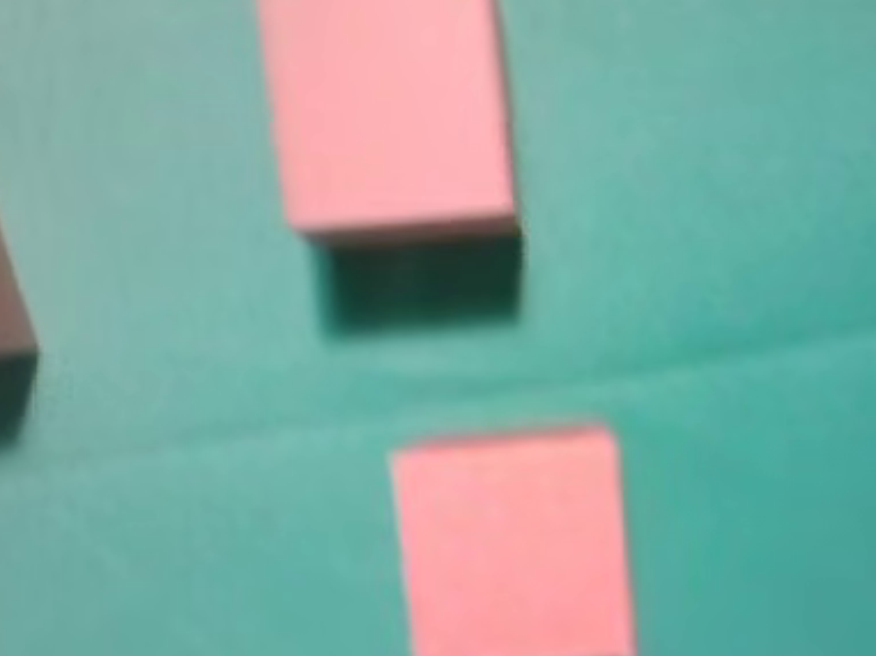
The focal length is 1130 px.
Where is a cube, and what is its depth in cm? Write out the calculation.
Pixel: (511, 532)
Opposite edges: (406, 566), (625, 546)
Size in pixels = √((625 − 406)² + (566 − 546)²) = 220 px
Real size ≈ 3.0 cm
Distance = focal length × real size / size in pixels = 1130 × 3.0 / 220 = 15.4 cm
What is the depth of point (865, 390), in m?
0.184
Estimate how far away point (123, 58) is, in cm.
17.0
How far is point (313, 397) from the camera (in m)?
0.177
